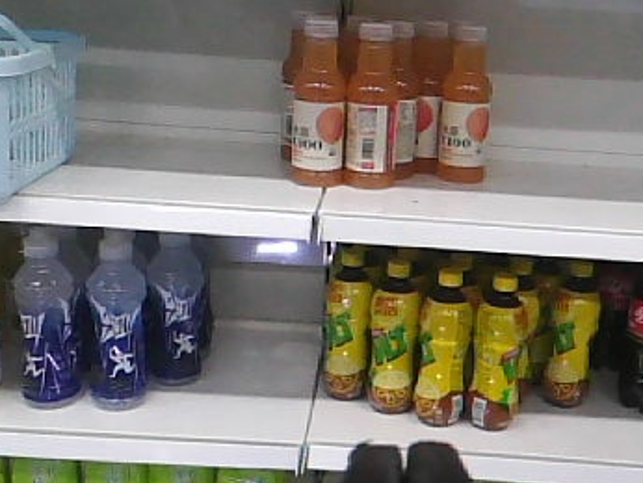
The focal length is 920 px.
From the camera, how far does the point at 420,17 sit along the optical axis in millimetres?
1292

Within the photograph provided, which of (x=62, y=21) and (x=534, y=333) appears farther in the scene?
(x=62, y=21)

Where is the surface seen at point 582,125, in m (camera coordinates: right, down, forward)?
(0.374, -0.167, 1.306)

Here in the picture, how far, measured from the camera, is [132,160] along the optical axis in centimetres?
120.3

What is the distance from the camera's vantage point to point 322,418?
117.9cm

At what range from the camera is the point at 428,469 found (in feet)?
0.346

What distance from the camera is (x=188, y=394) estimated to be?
123.2 cm

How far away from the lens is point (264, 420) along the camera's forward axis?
1.174m

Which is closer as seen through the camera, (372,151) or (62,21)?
(372,151)

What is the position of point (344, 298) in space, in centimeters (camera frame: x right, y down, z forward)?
(2.9, 7.3, 117.9)

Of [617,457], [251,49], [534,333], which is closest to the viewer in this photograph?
[617,457]

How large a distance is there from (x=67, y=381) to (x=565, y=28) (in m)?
0.814

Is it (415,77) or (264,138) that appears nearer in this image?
(415,77)

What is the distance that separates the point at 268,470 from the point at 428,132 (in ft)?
1.708

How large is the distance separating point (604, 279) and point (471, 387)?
0.246 m

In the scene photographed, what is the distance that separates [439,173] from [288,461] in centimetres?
41.4

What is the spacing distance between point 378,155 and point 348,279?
170mm

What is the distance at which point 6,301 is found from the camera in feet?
4.162

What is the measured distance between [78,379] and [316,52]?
1.697ft

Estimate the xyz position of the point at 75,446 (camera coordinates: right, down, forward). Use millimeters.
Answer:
(-295, 248, 1132)

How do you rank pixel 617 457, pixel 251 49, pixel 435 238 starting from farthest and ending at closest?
pixel 251 49
pixel 617 457
pixel 435 238

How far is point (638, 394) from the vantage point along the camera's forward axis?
1201mm

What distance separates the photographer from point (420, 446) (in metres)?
0.111
